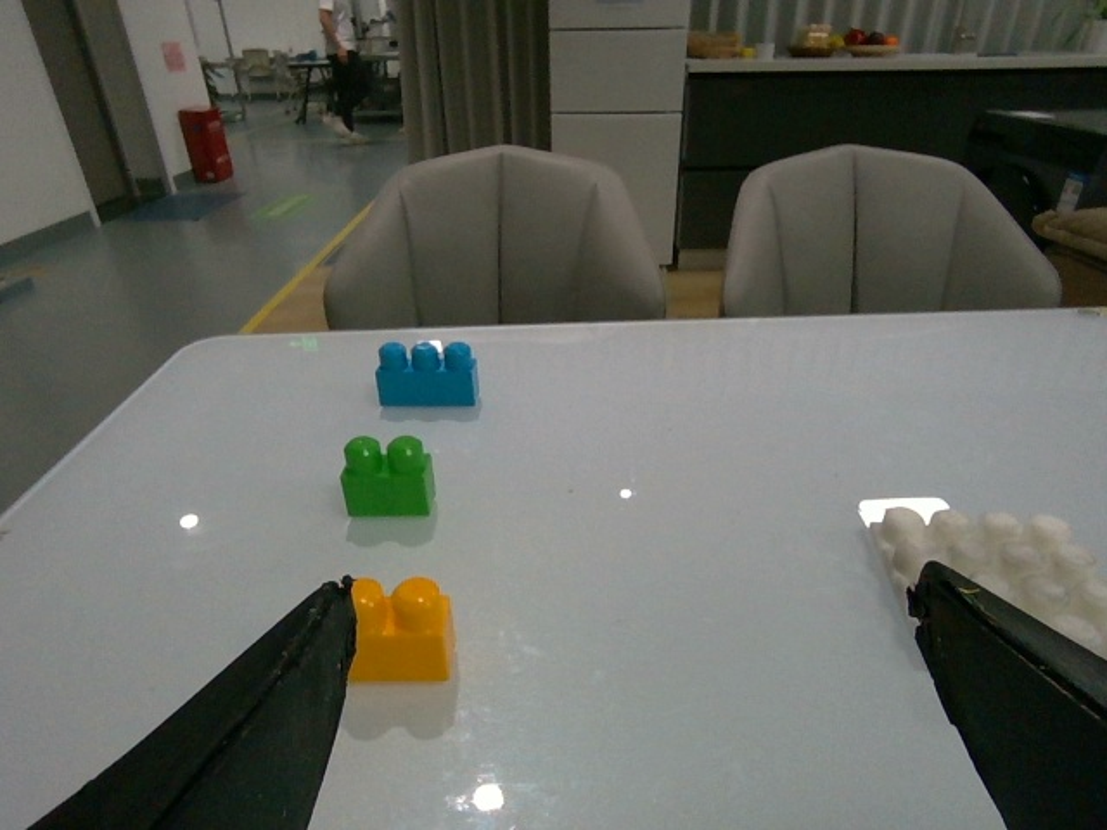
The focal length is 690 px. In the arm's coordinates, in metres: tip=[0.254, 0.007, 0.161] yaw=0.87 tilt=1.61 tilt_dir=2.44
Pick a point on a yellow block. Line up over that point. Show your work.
Yellow block: at (400, 626)
Where the gripper would land: below the picture
Gap right in the picture: about -0.085 m
Gap up in the picture: about 0.204 m
Picture right, in the arm's axes = (cos(yaw), sin(yaw)) = (cos(0.87), sin(0.87)) = (0.645, 0.764)
Picture up, in the arm's axes = (-sin(yaw), cos(yaw)) = (-0.764, 0.645)
Move = gap right * picture right + gap up * picture up = -0.085 * (0.645, 0.764) + 0.204 * (-0.764, 0.645) = (-0.211, 0.067) m
Goal = tip + move = (0.254, 0.007) + (-0.211, 0.067) = (0.043, 0.074) m
Distance to move = sqrt((-0.211)^2 + 0.067^2) = 0.221 m
Lined up to begin with (within 0.02 m)? 0.221 >= 0.02, so no
